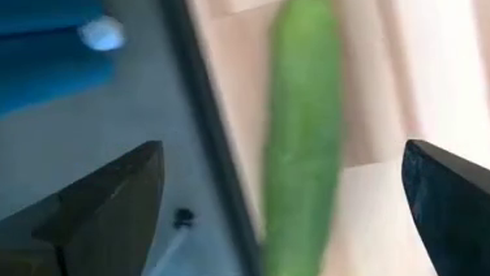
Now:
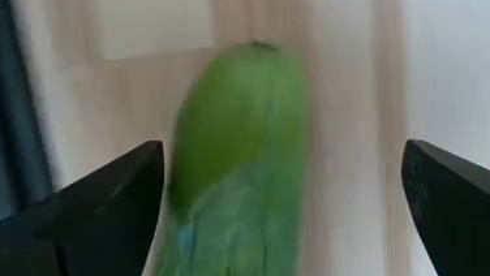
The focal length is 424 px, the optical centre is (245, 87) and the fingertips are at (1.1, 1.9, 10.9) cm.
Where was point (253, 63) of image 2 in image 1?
[308, 5]
